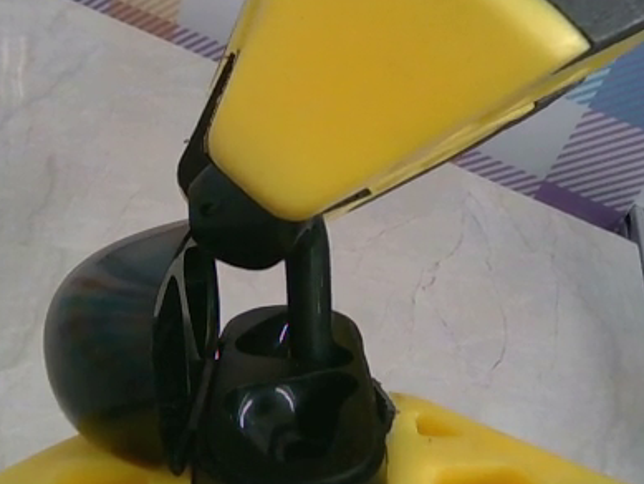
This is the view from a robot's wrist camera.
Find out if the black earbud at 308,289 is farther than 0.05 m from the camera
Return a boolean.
True
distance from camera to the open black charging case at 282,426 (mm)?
72 mm.
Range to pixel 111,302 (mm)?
65 mm.
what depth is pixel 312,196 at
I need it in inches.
2.9 in.
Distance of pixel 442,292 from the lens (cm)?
47.9 cm.
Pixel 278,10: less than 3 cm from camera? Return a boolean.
False
